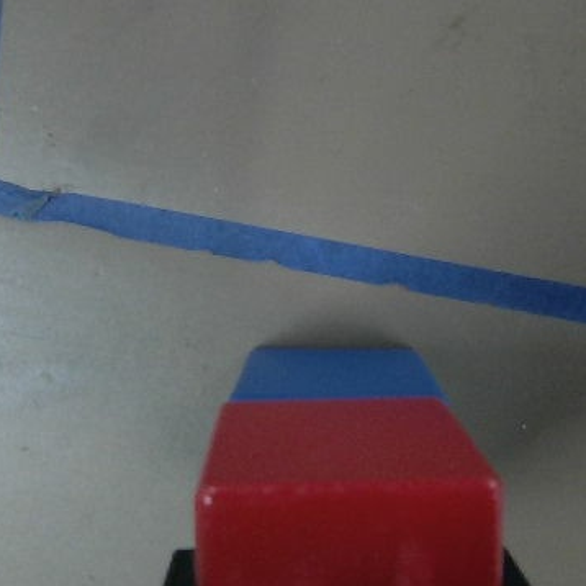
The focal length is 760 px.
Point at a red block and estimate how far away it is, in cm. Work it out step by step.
Position in the image: (349, 514)
Edges: (197, 553), (500, 553)
Size in pixels = 500 - 197 = 303 px
True size: about 5.1 cm
Distance = focal length * true size / size in pixels = 760 * 5.1 / 303 = 12.8 cm
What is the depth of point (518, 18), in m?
0.198
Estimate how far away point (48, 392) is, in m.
0.223
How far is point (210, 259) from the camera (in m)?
0.213
